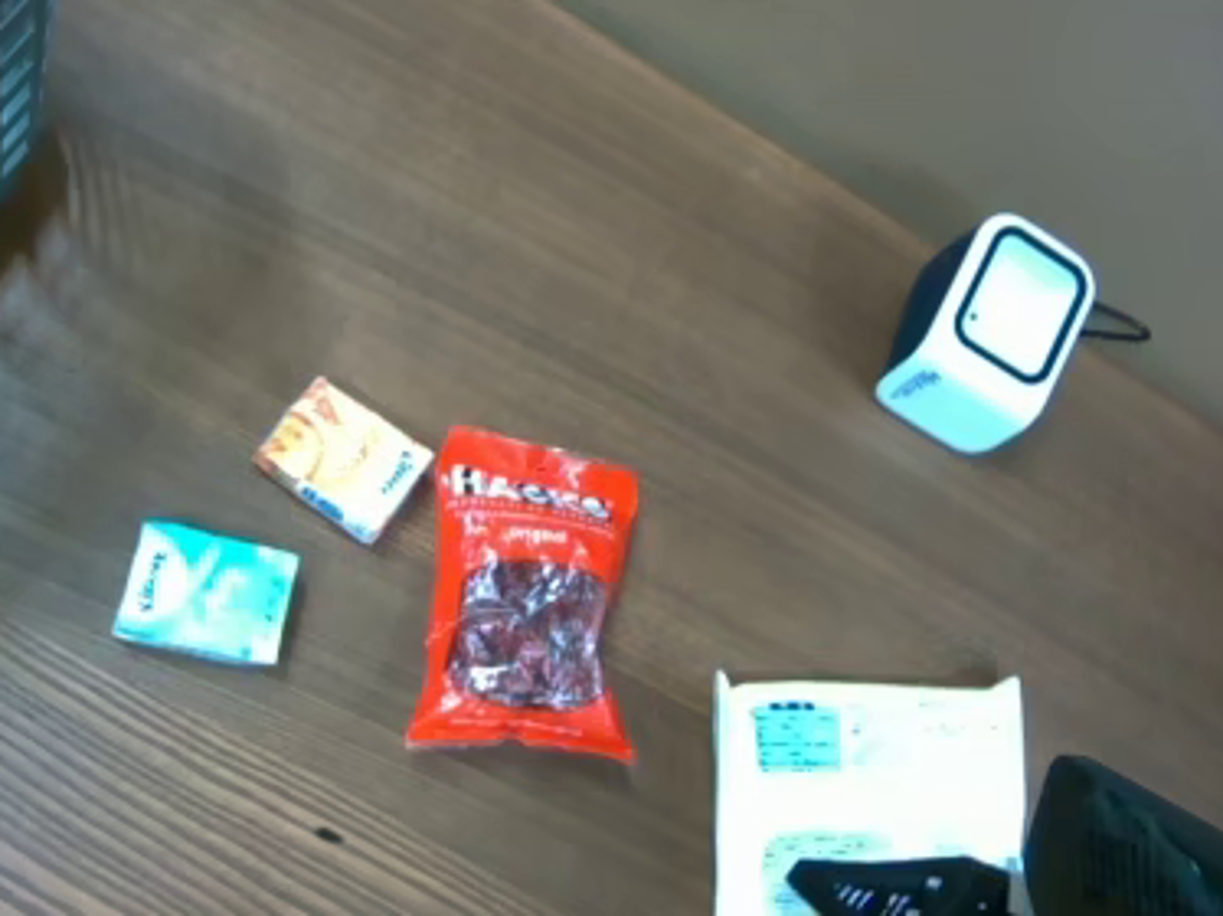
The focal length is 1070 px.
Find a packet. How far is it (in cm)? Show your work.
Location: (534, 505)
Edge pixels: (520, 740), (539, 447)
Apparent size = sqrt((539 - 520)^2 + (740 - 447)^2) = 294 px
Physical size ≈ 15.6 cm
Depth = focal length * physical size / apparent size = 1070 * 15.6 / 294 = 56.8 cm
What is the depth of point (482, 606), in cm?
51.2
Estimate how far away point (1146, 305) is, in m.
0.72
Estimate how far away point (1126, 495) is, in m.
0.72
